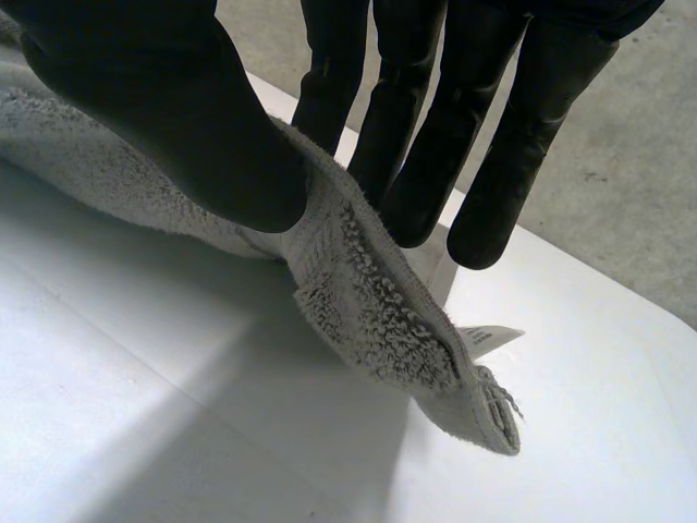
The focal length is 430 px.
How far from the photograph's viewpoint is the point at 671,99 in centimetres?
51.7

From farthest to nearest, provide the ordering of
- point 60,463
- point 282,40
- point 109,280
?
point 282,40 > point 109,280 > point 60,463

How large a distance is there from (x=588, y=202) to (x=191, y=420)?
59.3 centimetres

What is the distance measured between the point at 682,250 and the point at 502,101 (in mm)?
311

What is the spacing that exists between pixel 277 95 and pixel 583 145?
44.7cm

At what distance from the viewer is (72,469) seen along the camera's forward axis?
15.2 centimetres

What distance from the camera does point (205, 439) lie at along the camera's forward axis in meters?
0.18

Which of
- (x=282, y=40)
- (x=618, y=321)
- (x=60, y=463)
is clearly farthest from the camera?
(x=282, y=40)

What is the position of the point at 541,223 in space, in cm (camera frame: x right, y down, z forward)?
(28.8, -5.0, 62.4)

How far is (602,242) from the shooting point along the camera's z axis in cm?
60.2

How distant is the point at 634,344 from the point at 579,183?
0.24 meters

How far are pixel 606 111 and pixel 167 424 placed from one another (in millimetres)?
609

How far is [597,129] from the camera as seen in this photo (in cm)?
55.7

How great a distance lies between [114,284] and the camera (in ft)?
0.73

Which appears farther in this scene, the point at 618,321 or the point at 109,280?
the point at 618,321

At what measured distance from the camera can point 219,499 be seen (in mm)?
163

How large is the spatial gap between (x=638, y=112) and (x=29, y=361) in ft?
2.15

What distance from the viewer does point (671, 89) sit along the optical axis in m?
0.51

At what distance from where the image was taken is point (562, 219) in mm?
611

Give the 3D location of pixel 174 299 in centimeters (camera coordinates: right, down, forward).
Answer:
(-9.1, 2.2, 23.0)

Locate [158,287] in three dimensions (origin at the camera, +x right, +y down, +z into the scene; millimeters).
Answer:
(-101, 16, 232)

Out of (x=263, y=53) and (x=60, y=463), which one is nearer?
(x=60, y=463)
